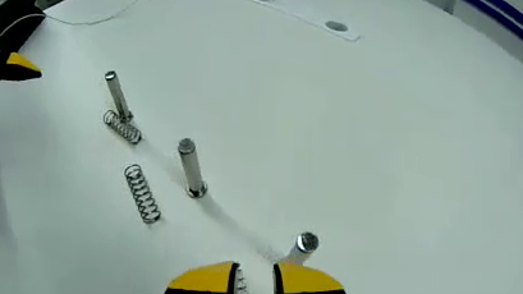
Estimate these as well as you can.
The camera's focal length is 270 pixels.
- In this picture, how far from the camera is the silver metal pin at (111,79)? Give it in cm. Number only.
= 21.7
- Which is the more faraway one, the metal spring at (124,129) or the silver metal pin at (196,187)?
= metal spring
